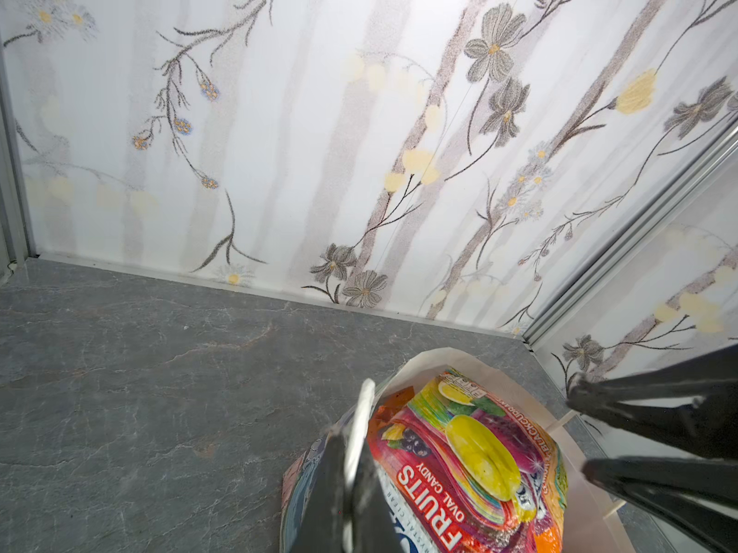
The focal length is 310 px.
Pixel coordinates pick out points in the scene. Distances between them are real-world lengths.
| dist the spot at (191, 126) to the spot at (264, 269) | 264 millimeters |
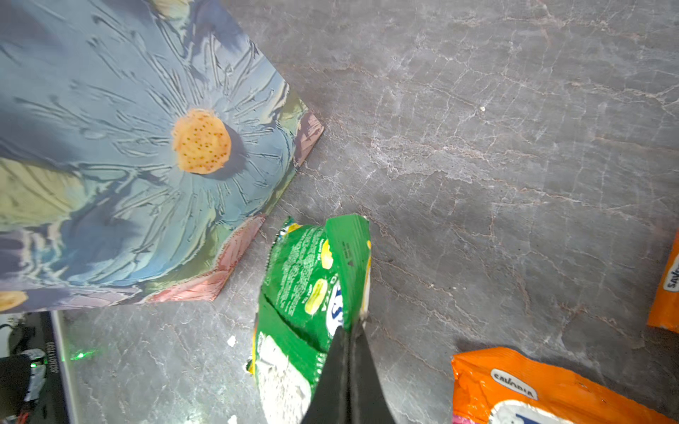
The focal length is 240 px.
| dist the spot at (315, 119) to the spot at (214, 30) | 115 millimeters |
